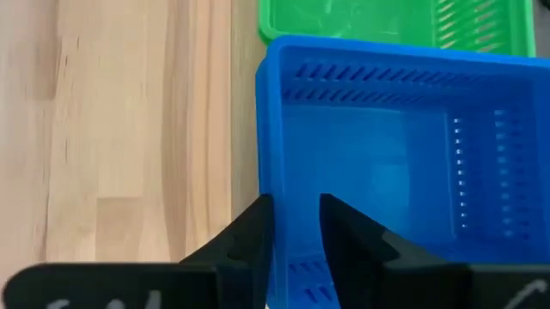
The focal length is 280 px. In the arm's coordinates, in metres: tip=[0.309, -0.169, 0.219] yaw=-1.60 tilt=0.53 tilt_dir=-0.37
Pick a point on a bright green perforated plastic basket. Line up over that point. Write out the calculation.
Bright green perforated plastic basket: at (391, 21)
Where the gripper would land: (244, 198)
Error right in the image ≈ 0.197 m
Error up in the image ≈ 0.245 m
Image right, in the arm's axes = (cos(yaw), sin(yaw)) = (cos(-1.60), sin(-1.60)) = (-0.029, -1.000)
Image up, in the arm's axes = (-sin(yaw), cos(yaw)) = (1.000, -0.029)
Move = error right · image right + error up · image up = 0.197 · (-0.029, -1.000) + 0.245 · (1.000, -0.029) = (0.239, -0.204) m
Goal = tip + move = (0.309, -0.169) + (0.239, -0.204) = (0.548, -0.373) m
Length of the move = √(0.239² + (-0.204)²) = 0.314 m
Lined up to begin with (within 0.02 m)? 0.314 ≥ 0.02, so no
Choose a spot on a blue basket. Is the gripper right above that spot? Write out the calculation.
Blue basket: at (388, 163)
Where the gripper would land: (244, 198)
Error right in the image ≈ 0.080 m
Error up in the image ≈ 0.025 m
Image right, in the arm's axes = (cos(yaw), sin(yaw)) = (cos(-1.60), sin(-1.60)) = (-0.029, -1.000)
Image up, in the arm's axes = (-sin(yaw), cos(yaw)) = (1.000, -0.029)
Move = error right · image right + error up · image up = 0.080 · (-0.029, -1.000) + 0.025 · (1.000, -0.029) = (0.023, -0.081) m
Goal = tip + move = (0.309, -0.169) + (0.023, -0.081) = (0.332, -0.250) m
Length of the move = √(0.023² + (-0.081)²) = 0.084 m
Lined up (within 0.02 m)? 0.084 ≥ 0.02, so no
